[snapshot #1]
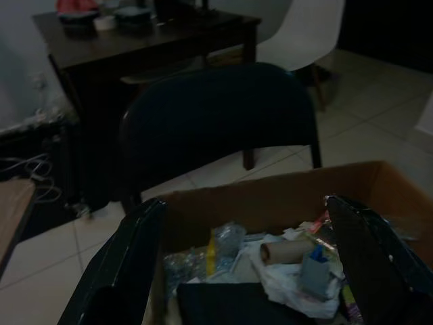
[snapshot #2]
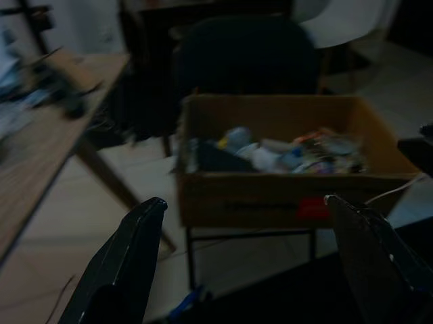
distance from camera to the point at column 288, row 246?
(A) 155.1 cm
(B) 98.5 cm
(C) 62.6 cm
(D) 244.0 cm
B
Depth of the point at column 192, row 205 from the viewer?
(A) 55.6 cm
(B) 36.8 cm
A
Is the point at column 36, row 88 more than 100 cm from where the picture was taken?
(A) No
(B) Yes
A
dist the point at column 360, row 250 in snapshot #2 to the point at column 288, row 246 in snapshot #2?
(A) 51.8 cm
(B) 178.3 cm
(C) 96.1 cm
C
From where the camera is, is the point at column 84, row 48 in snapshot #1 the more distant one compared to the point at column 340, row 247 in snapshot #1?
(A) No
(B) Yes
B
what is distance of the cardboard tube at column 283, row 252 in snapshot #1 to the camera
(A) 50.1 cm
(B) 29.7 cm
A
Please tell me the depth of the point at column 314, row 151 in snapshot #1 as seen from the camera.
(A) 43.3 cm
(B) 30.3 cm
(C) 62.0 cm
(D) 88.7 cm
C
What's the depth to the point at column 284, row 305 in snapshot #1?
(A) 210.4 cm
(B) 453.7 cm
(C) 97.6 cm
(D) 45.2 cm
D
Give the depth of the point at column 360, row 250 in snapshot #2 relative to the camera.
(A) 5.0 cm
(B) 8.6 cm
B
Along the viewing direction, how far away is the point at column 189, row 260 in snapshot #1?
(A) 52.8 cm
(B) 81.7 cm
A
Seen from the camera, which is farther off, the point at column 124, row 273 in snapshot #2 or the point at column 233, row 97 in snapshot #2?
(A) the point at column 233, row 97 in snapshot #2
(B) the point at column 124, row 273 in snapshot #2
A
